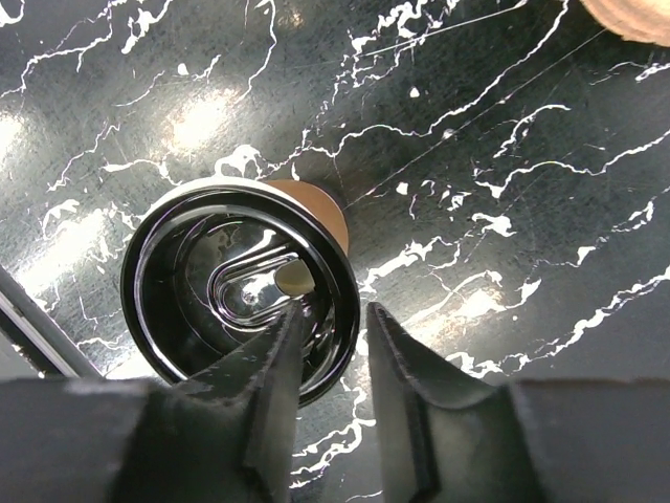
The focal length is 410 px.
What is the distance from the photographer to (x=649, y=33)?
0.470 ft

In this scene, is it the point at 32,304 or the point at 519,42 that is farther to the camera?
the point at 32,304

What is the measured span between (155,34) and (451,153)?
17.2 cm

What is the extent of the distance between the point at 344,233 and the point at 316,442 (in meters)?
0.16

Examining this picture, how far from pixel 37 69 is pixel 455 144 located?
243 millimetres

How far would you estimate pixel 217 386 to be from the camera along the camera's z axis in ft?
0.24

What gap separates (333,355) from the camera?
0.498 feet

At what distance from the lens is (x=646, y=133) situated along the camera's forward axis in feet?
0.65

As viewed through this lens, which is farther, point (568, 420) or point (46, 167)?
point (46, 167)

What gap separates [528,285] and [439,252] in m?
0.05

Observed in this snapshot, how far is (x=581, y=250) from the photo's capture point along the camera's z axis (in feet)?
0.72

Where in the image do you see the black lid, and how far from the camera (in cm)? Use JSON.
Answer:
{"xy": [168, 304], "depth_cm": 16.2}

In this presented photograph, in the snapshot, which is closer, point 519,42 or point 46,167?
point 519,42

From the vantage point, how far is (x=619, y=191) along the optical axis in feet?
0.68

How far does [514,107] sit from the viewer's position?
20.2 centimetres

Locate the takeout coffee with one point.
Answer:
[243,285]

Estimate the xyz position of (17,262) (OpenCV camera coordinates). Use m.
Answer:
(-0.224, 0.005, 0.282)

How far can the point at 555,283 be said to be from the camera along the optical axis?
22.6cm

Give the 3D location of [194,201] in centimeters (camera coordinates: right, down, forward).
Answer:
(-5.0, -1.9, 14.1)
